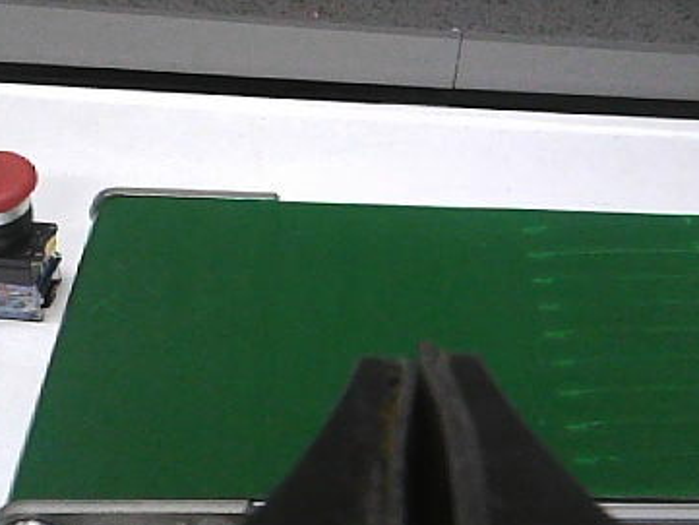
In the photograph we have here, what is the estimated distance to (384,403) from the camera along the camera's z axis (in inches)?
4.16

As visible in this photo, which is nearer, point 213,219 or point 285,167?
point 213,219

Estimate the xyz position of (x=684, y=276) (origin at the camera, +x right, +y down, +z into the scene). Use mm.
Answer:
(143, 6, 400)

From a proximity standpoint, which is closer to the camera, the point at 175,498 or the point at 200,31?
the point at 175,498

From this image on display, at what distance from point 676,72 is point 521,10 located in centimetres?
11.7

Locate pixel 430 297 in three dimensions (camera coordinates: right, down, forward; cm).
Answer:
(3.3, 1.4, 38.7)

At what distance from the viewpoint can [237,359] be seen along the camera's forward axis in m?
0.360

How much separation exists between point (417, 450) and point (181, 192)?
32.7 cm

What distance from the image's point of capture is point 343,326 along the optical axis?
1.223 ft

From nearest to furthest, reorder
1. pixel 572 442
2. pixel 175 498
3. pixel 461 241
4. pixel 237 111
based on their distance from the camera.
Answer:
pixel 175 498, pixel 572 442, pixel 461 241, pixel 237 111

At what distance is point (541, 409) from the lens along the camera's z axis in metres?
0.348

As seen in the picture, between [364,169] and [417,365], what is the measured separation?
1.443 ft

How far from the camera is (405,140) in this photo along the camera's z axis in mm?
575

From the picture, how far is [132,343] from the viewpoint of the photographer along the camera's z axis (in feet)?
1.191

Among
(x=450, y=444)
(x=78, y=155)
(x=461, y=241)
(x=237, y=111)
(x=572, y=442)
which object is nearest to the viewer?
(x=450, y=444)

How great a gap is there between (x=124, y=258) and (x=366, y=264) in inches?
3.88

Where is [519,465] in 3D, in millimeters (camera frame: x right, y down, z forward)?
(16, 19, 89)

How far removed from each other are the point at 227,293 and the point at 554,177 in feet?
0.820

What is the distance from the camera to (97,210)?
0.416m

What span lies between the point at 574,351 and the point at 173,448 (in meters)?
0.154

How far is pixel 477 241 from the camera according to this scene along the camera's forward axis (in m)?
0.411

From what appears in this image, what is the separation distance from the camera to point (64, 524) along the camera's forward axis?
312 mm

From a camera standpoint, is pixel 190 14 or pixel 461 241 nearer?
pixel 461 241
